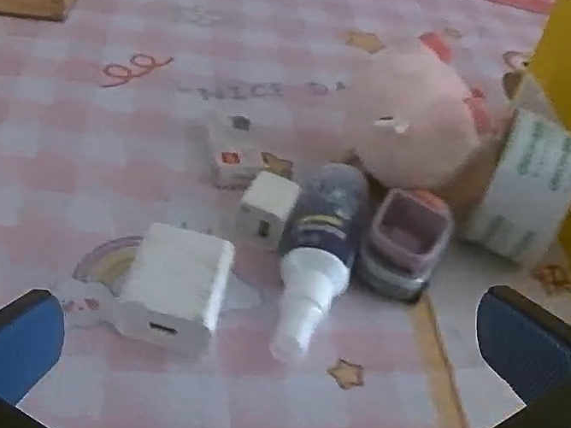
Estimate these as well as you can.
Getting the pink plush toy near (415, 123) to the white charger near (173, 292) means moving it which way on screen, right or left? Left.
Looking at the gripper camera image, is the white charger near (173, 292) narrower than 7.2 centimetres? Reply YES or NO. YES.
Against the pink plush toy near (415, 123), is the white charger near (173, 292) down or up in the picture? Down.
